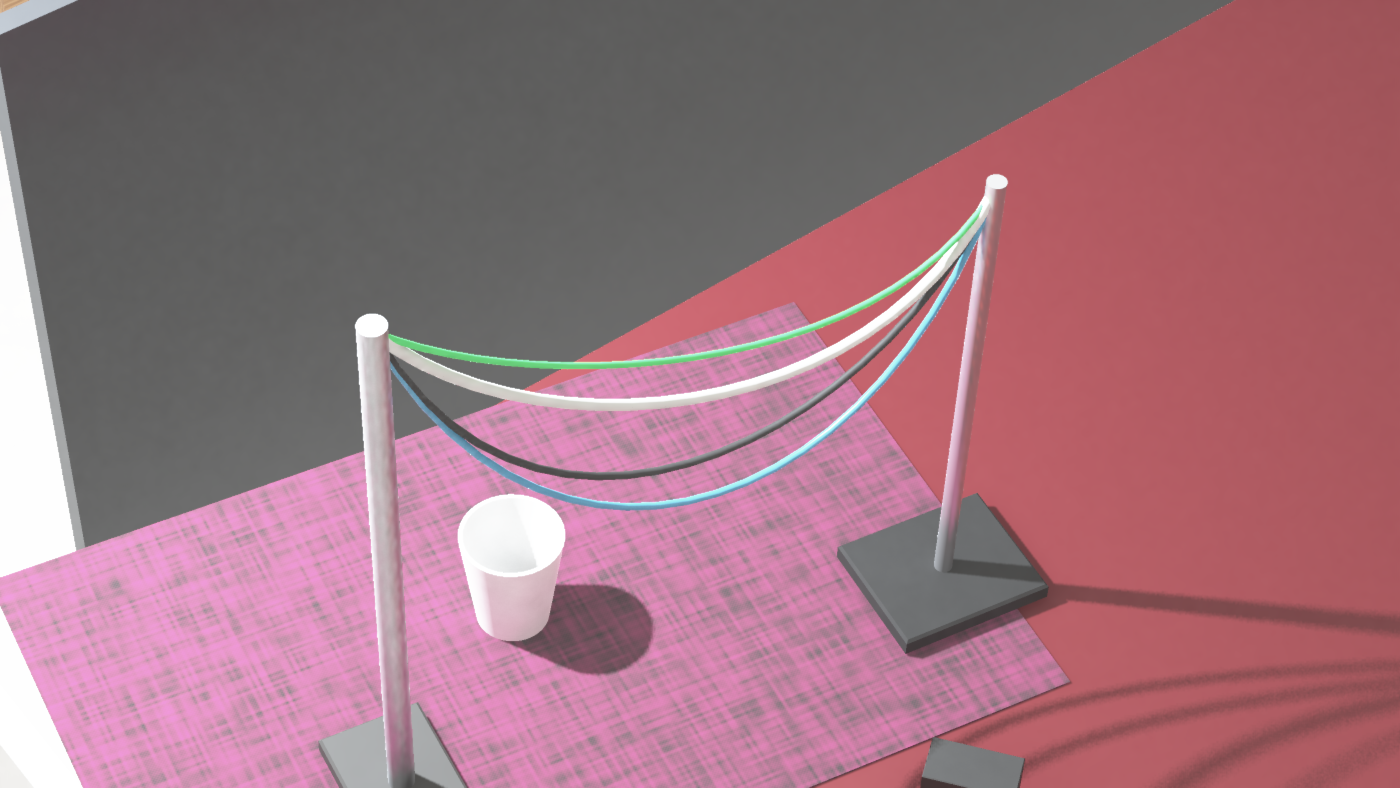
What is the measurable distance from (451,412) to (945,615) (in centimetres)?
77.7

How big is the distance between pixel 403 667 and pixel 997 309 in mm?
653

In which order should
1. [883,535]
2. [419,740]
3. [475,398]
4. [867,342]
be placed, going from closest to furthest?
[419,740]
[883,535]
[867,342]
[475,398]

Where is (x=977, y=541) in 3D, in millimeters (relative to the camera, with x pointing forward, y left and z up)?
(2237, -199, -106)

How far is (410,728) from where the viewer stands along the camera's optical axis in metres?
2.032

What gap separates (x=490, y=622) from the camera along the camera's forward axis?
2168 mm

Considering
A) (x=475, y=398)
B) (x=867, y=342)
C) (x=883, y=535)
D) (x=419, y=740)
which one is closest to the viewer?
(x=419, y=740)

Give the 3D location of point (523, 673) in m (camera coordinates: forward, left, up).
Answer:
(2.162, 0.123, -0.194)

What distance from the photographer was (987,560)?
222.5cm

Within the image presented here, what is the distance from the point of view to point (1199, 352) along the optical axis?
2.394 meters

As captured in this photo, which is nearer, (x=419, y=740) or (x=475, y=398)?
(x=419, y=740)

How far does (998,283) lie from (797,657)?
1.343 feet

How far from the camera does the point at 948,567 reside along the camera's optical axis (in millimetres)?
2214

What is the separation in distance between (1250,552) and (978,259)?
403mm

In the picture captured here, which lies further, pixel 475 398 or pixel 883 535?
pixel 475 398

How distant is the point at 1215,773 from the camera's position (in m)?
2.126

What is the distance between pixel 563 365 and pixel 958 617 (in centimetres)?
45.5

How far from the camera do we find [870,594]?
220.5 centimetres

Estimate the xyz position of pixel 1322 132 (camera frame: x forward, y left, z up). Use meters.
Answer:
(2.569, -0.513, 0.216)

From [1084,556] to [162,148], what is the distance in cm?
76.5

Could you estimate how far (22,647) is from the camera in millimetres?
2164

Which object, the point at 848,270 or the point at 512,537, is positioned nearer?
the point at 512,537

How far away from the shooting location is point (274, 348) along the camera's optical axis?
2620 mm
